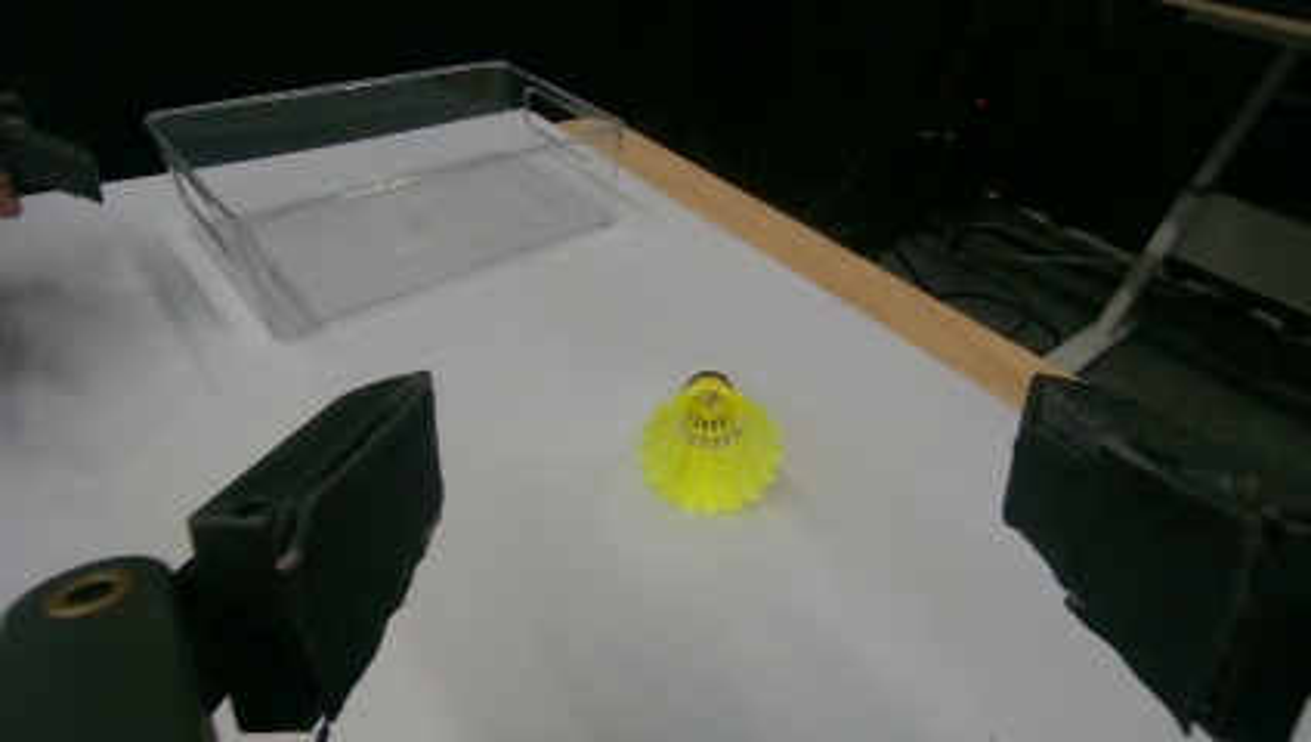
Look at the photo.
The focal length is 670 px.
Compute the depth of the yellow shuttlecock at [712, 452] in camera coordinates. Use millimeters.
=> 323 mm
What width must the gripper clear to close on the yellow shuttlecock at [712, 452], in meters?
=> 0.061 m
